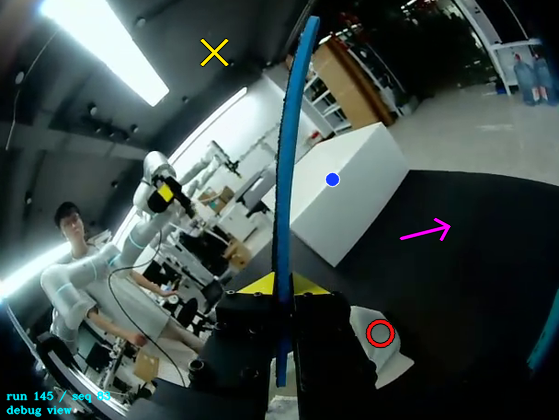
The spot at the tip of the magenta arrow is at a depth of 22.5 cm.
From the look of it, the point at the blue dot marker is 34.2 cm from the camera.
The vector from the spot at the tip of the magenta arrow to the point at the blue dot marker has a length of 22.6 cm.
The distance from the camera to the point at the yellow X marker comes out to 293.3 cm.
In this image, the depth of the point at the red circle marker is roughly 13.3 cm.
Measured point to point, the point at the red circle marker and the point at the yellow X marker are 464.0 cm apart.
